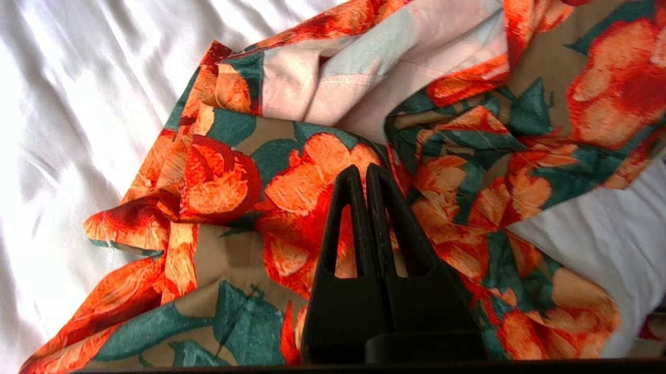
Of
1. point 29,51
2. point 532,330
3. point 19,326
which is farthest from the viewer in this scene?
point 532,330

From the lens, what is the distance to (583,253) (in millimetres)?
349

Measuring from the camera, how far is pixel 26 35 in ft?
0.733

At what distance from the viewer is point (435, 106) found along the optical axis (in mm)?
240

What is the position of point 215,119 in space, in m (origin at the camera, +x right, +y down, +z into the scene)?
(-0.068, -0.042, 0.197)

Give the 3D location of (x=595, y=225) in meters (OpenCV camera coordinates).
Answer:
(0.291, 0.037, 0.369)

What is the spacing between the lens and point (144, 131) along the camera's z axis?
23.5 centimetres

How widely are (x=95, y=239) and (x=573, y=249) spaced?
1.349 ft

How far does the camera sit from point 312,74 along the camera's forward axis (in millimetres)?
207

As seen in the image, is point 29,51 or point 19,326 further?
point 29,51

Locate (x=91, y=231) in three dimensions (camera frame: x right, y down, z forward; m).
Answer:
(-0.130, 0.022, 0.181)

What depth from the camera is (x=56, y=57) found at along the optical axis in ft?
0.744

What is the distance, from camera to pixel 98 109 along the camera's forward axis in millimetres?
229

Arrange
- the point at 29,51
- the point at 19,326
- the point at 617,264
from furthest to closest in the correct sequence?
the point at 617,264, the point at 29,51, the point at 19,326

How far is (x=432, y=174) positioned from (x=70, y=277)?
0.832 feet

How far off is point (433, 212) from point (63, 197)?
0.254 m

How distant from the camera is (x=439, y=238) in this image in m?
0.262

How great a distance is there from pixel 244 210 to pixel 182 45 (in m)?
0.157

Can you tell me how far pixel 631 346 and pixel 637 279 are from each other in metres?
0.075

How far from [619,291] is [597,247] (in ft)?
0.171

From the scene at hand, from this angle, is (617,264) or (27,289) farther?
(617,264)

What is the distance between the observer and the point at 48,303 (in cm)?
19.2
